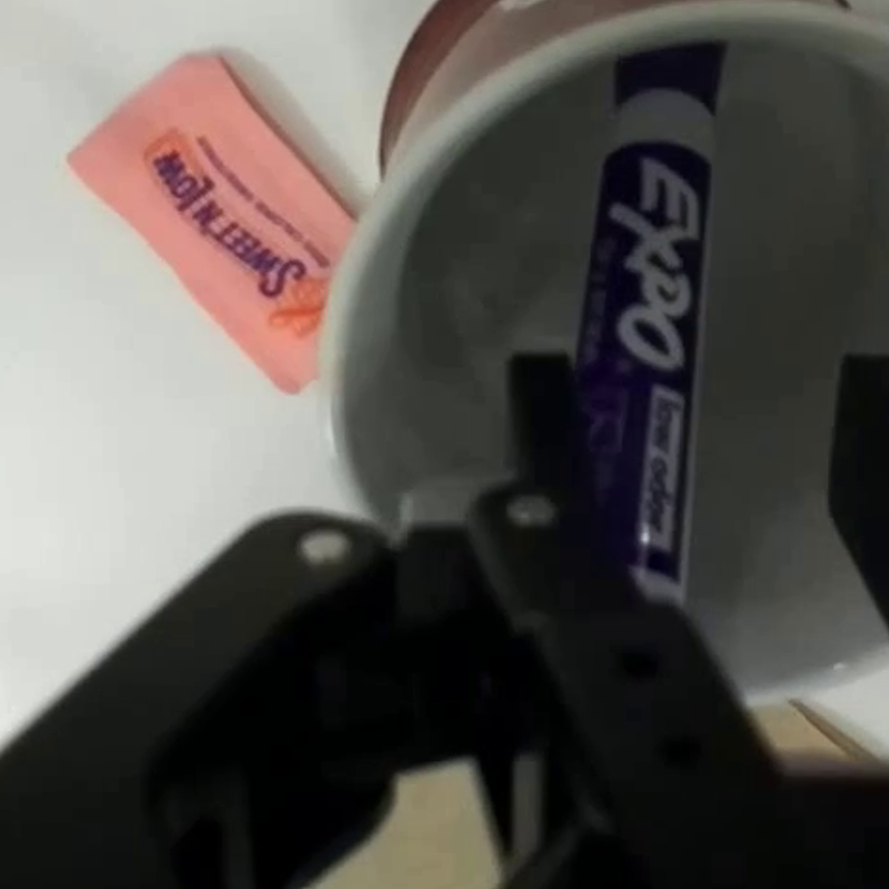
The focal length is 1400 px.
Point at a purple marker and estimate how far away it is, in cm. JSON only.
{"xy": [636, 349], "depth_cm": 18.4}
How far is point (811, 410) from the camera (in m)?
0.229
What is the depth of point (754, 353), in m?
0.246
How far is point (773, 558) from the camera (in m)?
0.199
